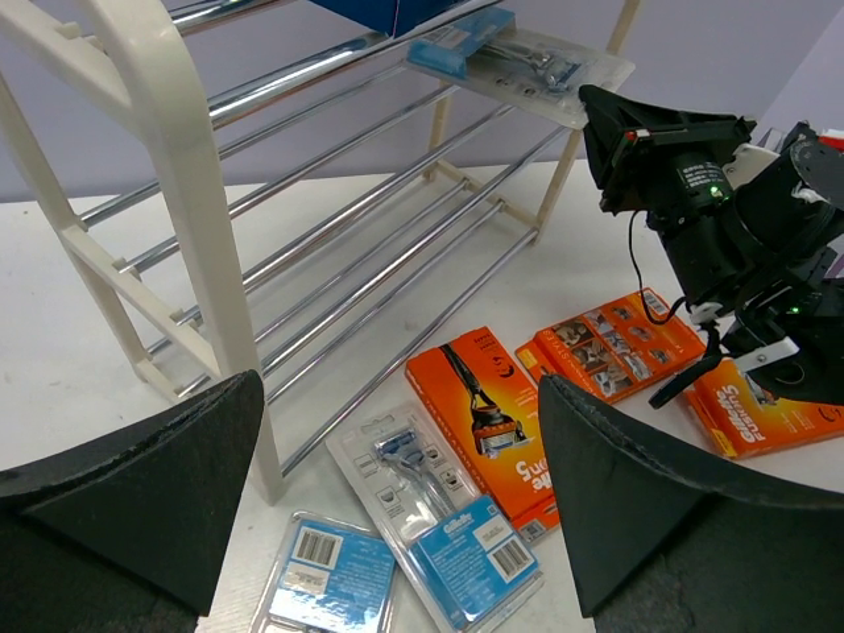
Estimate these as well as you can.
With fingertips that can travel 80 cm in a straight line, would the gripper fail to reach the chrome rod @ column 350, row 408?
Answer:
No
To get the orange pack @ column 608, row 350 over to the white shelf leg @ column 145, row 45, would it have to go right or left in the image?
Answer:
Left
Which way must the end blue box @ column 383, row 20 move to reach the white shelf leg @ column 145, row 45, left or right?
Answer:
Left
To get to the end blue box @ column 383, row 20, does the orange pack @ column 608, row 350 need to travel up or down in the frame?
Answer:
Up
Looking at the end blue box @ column 383, row 20, would the chrome rod @ column 350, row 408 have to come closer to the camera or go farther from it to end up there?
Answer:
Closer
Which direction on screen, down or up, brings the chrome rod @ column 350, row 408 to the white shelf leg @ column 145, row 45?
Answer:
Up
which direction in depth does the orange pack @ column 608, row 350 travel to get to the end blue box @ column 383, row 20: farther from the camera or closer to it?
Answer:
Closer
